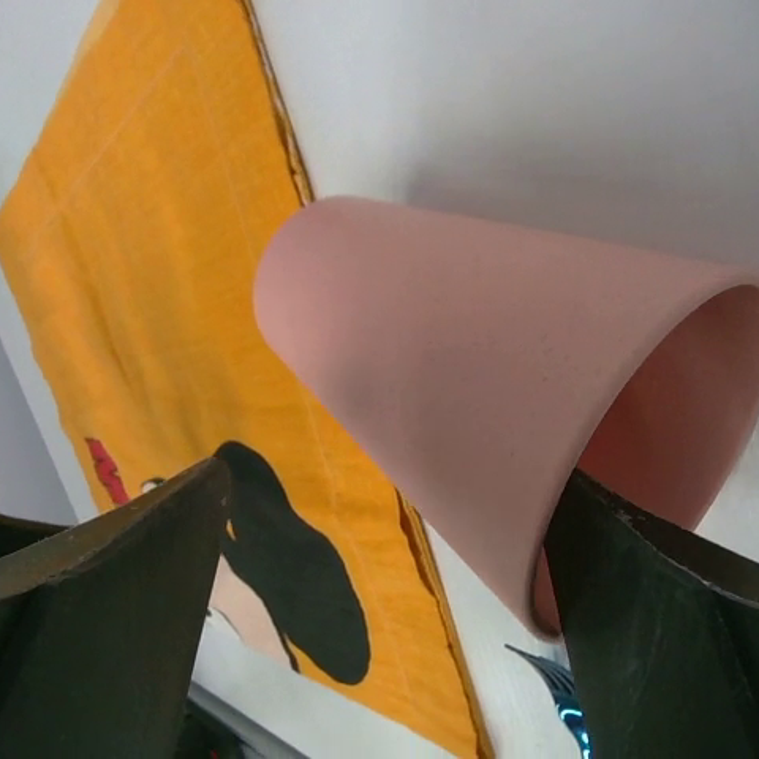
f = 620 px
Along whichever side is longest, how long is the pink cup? about 10.3 centimetres
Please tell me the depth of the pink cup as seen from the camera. about 11.6 centimetres
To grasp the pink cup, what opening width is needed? about 7.3 centimetres
